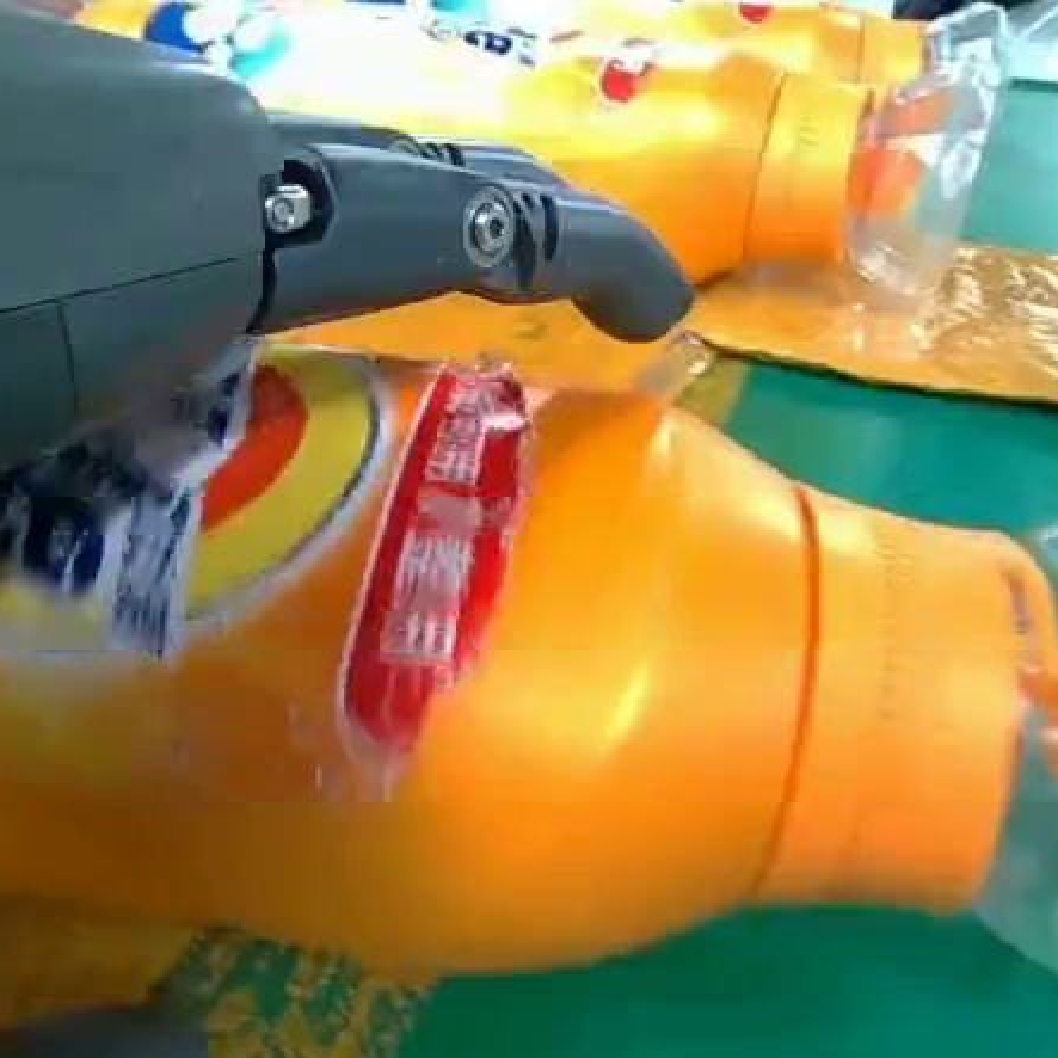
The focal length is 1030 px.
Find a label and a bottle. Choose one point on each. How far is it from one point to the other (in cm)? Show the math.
Label: at (452, 500), depth: about 11.9 cm
Bottle: at (397, 667), depth: about 11.7 cm
Difference in the image plane: about 2.0 cm
Depth difference = 11.9 - 11.7 = 0.2 cm
Straight-line distance = sqrt(difference in the image plane^2 + depth difference^2) = sqrt(2.0^2 + 0.2^2) = 2.0 cm
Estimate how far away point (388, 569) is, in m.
0.117
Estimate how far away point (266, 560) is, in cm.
11.8
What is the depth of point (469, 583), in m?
0.117
